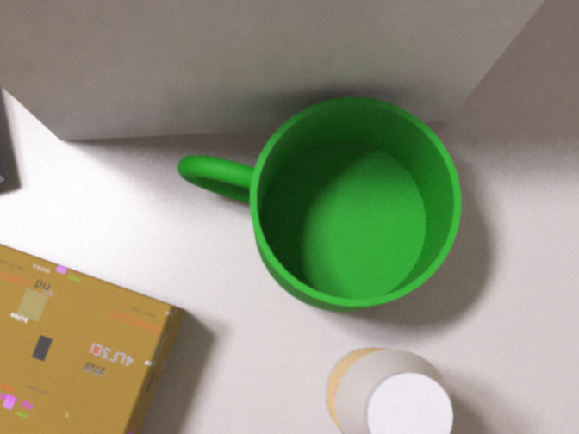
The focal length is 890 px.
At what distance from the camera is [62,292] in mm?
387

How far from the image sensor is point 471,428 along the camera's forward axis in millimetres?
438

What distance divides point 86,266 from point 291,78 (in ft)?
0.501

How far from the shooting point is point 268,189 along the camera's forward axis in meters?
0.449

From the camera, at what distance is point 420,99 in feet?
1.355

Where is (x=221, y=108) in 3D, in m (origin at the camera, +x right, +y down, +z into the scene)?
(-0.031, -0.050, 0.409)

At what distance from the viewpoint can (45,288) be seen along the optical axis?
0.387 meters

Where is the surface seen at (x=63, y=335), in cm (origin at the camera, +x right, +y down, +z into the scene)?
(-9.7, 5.1, 38.4)

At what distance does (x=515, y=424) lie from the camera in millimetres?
439

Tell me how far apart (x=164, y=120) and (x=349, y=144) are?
0.312 feet

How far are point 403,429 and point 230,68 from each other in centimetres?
15.3

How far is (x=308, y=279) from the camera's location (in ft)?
1.454

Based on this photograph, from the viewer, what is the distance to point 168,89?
0.374m

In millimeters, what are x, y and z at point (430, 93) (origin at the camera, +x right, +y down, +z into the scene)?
(64, -57, 403)

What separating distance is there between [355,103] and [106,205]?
0.146 metres

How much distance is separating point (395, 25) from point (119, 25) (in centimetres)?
9.5

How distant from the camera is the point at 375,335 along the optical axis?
1.456ft
